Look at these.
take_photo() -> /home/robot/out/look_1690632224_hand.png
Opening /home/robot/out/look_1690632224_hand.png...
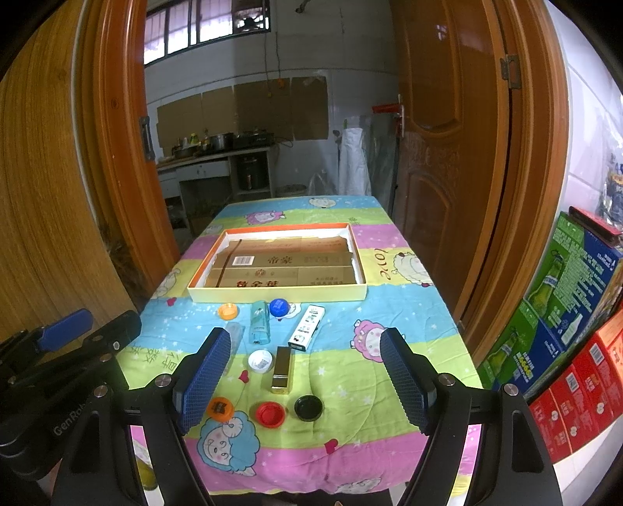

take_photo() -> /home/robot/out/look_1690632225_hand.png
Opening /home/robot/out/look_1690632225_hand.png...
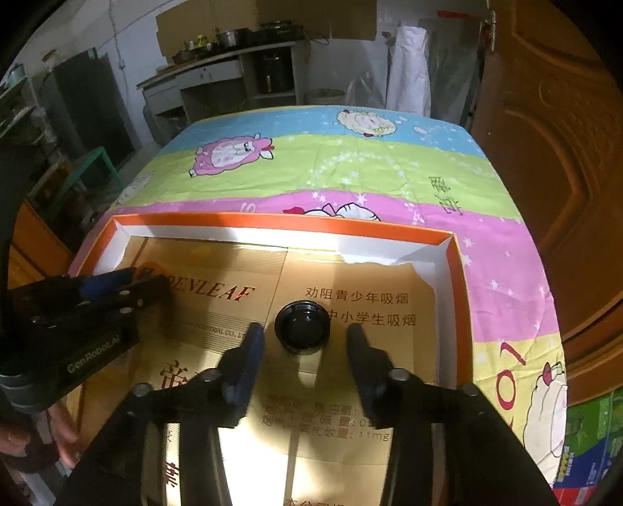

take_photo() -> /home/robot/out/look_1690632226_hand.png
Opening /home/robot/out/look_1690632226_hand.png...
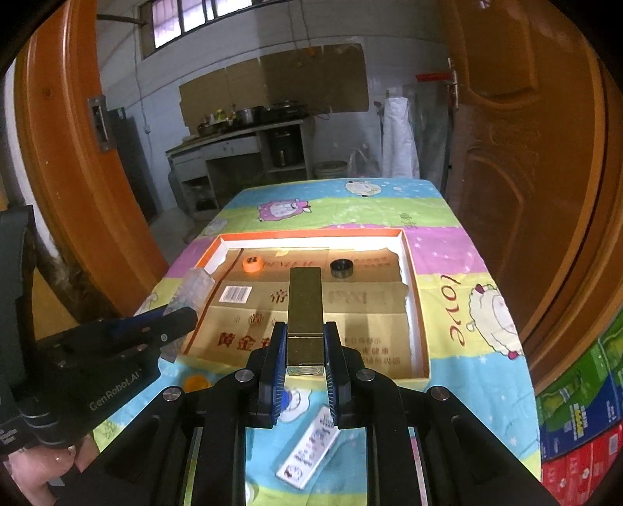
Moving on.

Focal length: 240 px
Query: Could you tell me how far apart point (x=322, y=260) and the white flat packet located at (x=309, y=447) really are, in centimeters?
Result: They're about 25 cm apart.
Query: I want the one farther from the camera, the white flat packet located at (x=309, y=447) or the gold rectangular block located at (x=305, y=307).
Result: The white flat packet.
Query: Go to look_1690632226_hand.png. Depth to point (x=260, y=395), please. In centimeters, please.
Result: Approximately 7 cm.
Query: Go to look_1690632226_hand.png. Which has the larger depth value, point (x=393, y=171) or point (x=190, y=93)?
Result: The more distant is point (x=190, y=93).
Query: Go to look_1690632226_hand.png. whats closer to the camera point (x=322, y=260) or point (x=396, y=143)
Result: Point (x=322, y=260).
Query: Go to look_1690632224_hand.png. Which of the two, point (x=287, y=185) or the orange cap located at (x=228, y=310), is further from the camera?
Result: The more distant is point (x=287, y=185).
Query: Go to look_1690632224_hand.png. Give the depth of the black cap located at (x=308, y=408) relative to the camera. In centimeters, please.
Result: Depth: 23 cm.
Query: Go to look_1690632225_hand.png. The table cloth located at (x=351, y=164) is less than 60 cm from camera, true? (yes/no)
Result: Yes
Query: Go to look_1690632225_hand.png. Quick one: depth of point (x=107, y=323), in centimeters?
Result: Estimated at 8 cm.
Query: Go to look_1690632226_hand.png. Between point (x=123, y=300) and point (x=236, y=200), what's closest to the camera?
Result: Point (x=123, y=300) is nearer the lens.
